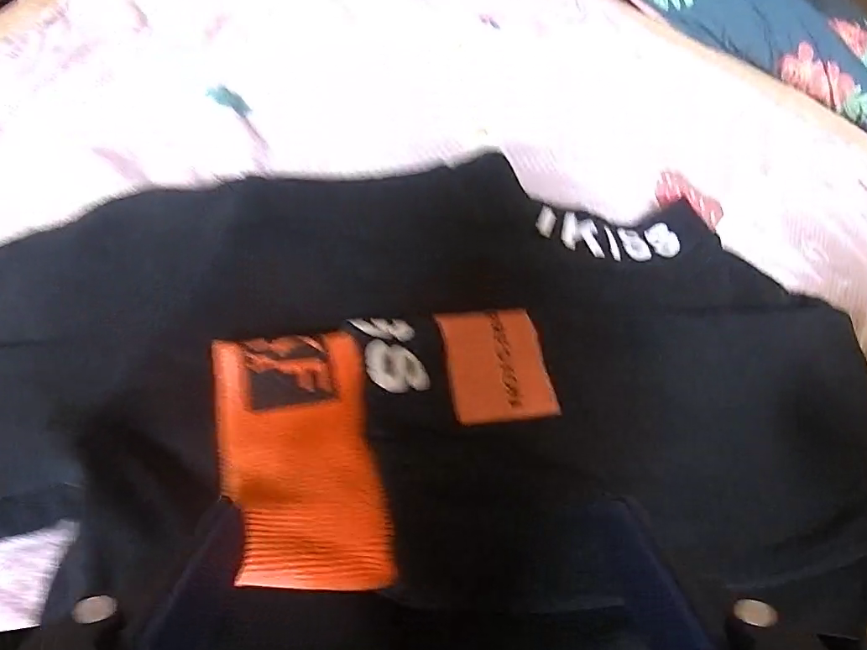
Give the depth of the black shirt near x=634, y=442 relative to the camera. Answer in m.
roughly 0.187 m
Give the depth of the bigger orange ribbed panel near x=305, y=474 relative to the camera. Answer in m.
roughly 0.151 m
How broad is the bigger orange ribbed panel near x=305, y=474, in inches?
roughly 1.9 in
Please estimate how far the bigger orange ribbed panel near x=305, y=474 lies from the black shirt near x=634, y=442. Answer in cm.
roughly 12.3 cm
